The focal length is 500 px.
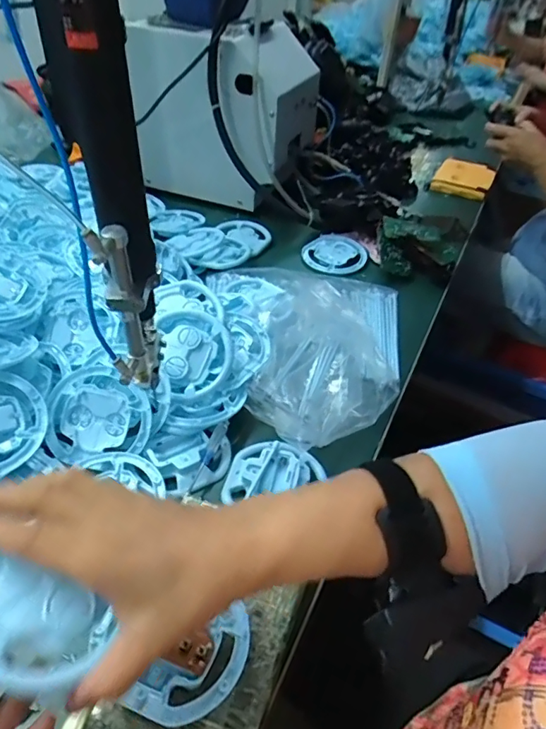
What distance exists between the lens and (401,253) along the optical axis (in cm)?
80.3

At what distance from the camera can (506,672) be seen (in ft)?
0.752

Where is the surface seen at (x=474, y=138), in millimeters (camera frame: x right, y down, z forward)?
(564, -631, 1387)

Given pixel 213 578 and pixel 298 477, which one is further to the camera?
pixel 298 477

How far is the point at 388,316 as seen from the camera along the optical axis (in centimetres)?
72.7

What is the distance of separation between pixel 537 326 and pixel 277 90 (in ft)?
2.447

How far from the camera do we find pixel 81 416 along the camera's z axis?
0.496m

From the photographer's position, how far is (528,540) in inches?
11.39

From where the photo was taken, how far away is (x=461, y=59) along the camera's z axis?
6.745 feet

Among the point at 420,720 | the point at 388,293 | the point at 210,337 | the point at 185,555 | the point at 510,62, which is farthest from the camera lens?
the point at 510,62

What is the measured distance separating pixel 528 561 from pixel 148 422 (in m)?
0.345

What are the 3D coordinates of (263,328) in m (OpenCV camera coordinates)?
(-0.011, -0.042, 0.575)

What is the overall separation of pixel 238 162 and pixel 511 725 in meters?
0.791

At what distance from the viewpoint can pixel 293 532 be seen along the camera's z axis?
27.6 centimetres

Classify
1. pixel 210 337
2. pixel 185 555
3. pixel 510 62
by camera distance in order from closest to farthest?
pixel 185 555, pixel 210 337, pixel 510 62

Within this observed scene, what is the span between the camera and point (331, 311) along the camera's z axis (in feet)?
1.948

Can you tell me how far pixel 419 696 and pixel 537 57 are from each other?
6.999 feet

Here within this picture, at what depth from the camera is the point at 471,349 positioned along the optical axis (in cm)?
131.5

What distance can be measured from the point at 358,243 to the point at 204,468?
53.6 cm

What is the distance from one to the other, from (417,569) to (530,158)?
0.964 m

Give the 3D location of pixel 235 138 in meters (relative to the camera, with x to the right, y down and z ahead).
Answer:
(-0.061, -0.372, 0.818)

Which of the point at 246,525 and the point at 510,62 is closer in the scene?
the point at 246,525

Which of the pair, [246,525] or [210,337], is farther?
[210,337]
